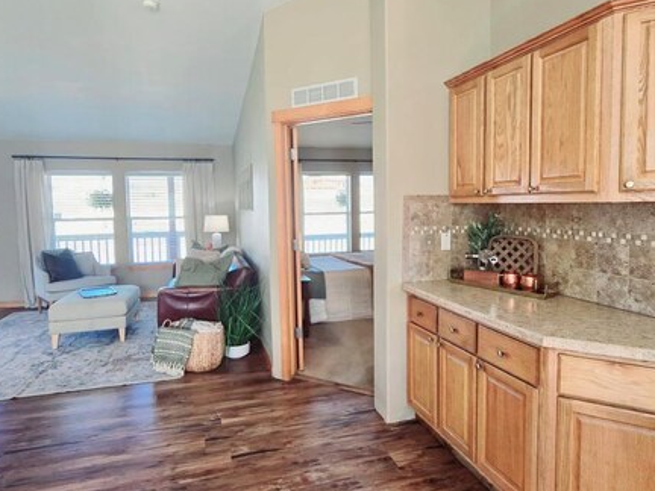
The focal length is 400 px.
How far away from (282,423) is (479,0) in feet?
10.3

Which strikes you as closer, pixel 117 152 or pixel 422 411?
pixel 422 411

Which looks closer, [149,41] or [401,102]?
[401,102]

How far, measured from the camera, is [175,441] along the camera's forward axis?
2577 millimetres

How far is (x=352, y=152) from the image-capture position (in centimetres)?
770

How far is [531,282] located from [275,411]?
1.91m

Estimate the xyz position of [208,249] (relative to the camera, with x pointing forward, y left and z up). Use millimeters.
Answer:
(6294, 1880, -37)

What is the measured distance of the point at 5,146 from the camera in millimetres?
5842

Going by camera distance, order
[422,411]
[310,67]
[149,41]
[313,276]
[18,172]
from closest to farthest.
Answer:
[422,411]
[310,67]
[149,41]
[313,276]
[18,172]

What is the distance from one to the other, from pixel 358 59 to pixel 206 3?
1.54m

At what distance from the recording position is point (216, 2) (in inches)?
131

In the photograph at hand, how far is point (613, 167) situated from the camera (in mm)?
1690

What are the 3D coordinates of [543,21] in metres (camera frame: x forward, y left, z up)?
(2.29, -1.24, 1.29)

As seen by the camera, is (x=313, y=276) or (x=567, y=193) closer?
(x=567, y=193)

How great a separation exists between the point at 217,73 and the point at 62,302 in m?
2.99

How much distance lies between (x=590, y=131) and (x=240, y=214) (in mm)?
5082

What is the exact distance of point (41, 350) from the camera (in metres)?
4.13

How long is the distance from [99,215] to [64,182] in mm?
710

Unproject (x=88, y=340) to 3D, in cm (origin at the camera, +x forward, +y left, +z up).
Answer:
(443, 263, -102)

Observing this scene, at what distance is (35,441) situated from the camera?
2573 millimetres

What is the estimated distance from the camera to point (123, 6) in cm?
335

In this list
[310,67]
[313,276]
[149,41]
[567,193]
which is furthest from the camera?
[313,276]

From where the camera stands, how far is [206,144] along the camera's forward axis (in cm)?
668
